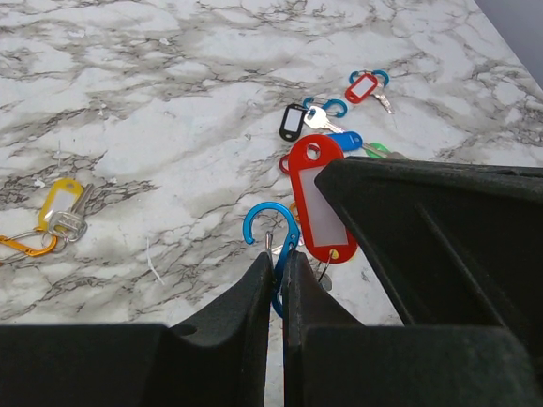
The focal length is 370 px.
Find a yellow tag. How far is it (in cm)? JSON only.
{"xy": [66, 190], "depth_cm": 29.6}
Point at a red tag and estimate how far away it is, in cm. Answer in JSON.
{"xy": [328, 240], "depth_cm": 14.3}
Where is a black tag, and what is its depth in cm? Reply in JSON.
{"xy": [291, 126], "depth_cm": 38.6}
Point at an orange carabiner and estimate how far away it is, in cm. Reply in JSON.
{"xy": [9, 242], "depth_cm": 27.2}
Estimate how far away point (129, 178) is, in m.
0.320
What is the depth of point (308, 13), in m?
0.486
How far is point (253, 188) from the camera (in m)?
0.346
